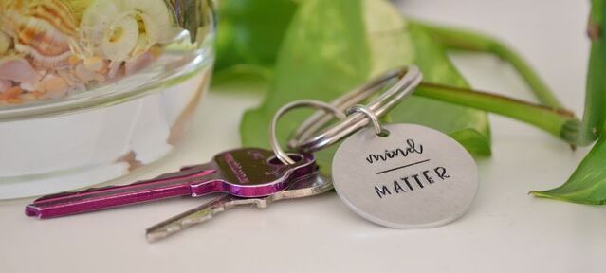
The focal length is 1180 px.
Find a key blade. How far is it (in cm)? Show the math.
Pixel: (119, 194)
Opposite edges: (25, 211), (216, 170)
Apparent size = sqrt((216 - 25)^2 + (211 - 170)^2) = 195 px
True size: about 3.8 cm
Distance from the camera = focal length * true size / apparent size = 1180 * 3.8 / 195 = 23.0 cm
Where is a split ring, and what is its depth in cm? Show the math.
Pixel: (357, 119)
Opposite edges: (291, 148), (419, 71)
Apparent size = sqrt((419 - 291)^2 + (148 - 71)^2) = 149 px
True size: about 3.2 cm
Distance from the camera = focal length * true size / apparent size = 1180 * 3.2 / 149 = 25.3 cm
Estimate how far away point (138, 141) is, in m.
0.248
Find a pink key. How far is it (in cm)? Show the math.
Pixel: (188, 182)
Opposite edges: (26, 210), (313, 162)
Apparent size = sqrt((313 - 26)^2 + (210 - 162)^2) = 291 px
True size: about 5.7 cm
Distance from the camera = focal length * true size / apparent size = 1180 * 5.7 / 291 = 23.1 cm
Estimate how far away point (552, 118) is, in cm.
25.7
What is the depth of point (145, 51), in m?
0.235
